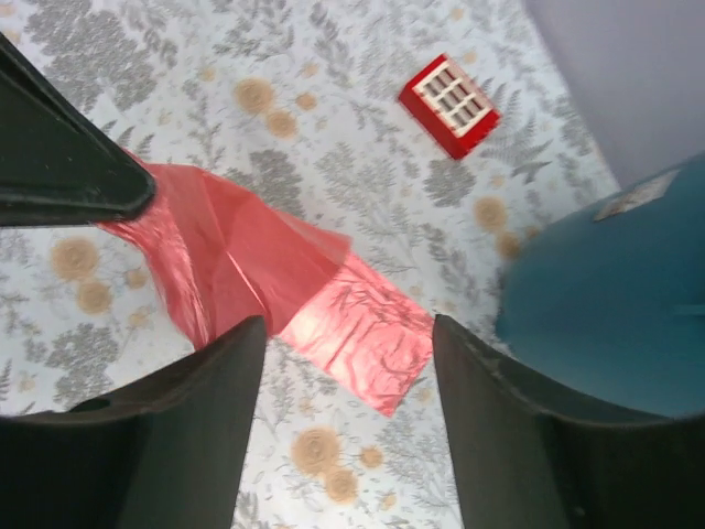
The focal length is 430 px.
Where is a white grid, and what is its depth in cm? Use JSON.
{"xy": [446, 88], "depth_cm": 46.5}
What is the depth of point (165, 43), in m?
0.443
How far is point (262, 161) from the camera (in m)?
0.447
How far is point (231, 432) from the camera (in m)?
0.110
